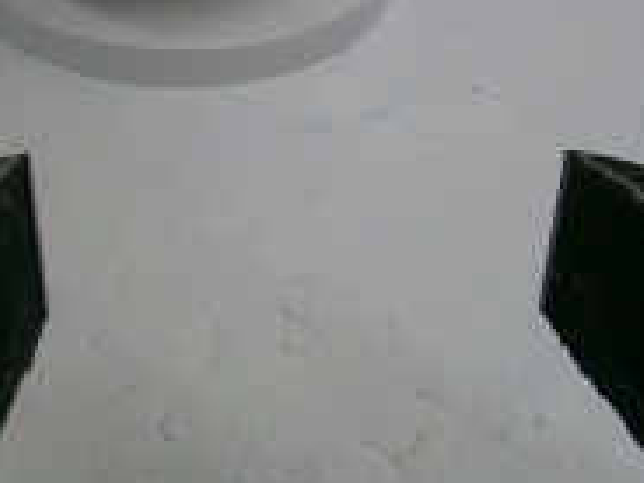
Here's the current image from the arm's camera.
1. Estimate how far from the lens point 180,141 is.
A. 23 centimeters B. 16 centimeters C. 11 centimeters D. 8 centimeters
A. 23 centimeters
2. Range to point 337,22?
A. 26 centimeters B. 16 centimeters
A. 26 centimeters
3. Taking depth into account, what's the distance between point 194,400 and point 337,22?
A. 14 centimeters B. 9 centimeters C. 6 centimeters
A. 14 centimeters
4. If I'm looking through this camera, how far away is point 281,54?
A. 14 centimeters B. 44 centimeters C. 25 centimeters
C. 25 centimeters
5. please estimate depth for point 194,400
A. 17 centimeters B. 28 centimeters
A. 17 centimeters
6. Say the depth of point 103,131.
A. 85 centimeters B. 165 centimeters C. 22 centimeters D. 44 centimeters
C. 22 centimeters
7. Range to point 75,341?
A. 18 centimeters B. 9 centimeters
A. 18 centimeters
